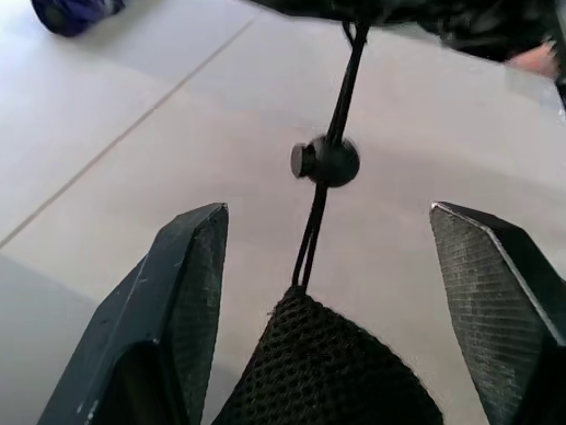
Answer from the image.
The extra depth of the spot at 26,213 over the spot at 460,277 is 17.5cm.
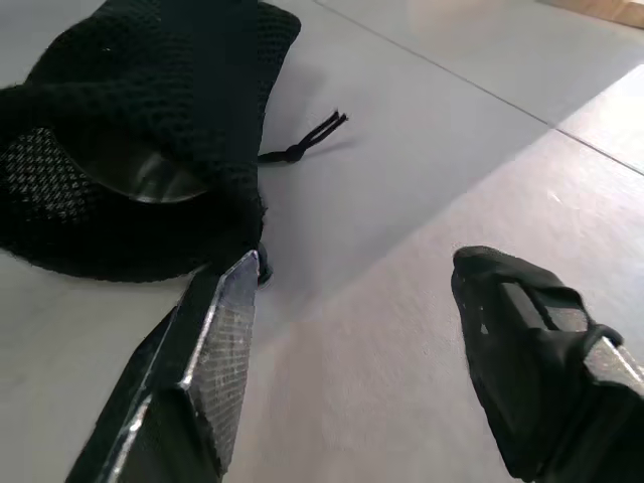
The extra depth of the spot at 390,65 over the spot at 223,292 is 15.7cm.
